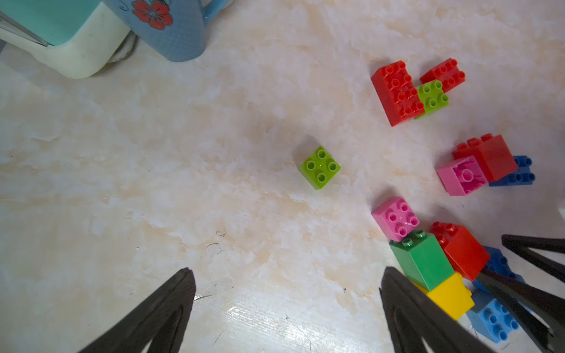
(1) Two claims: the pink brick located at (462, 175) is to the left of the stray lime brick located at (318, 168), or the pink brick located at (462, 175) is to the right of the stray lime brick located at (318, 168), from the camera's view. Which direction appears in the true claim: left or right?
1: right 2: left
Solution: 1
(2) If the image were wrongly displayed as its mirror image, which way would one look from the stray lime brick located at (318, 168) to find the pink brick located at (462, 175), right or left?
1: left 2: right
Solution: 1
